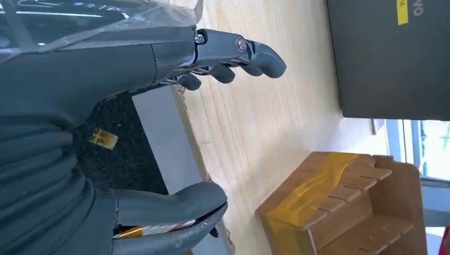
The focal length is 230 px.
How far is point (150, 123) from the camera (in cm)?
32.5
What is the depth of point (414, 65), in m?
0.32
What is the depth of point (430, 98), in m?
0.31
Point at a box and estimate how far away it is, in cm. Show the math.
Location: (346, 225)
Opposite edges: (262, 203), (421, 203)
Apparent size = 421 − 262 = 159 px
Physical size ≈ 20.6 cm
Distance = focal length × physical size / apparent size = 230 × 20.6 / 159 = 29.8 cm
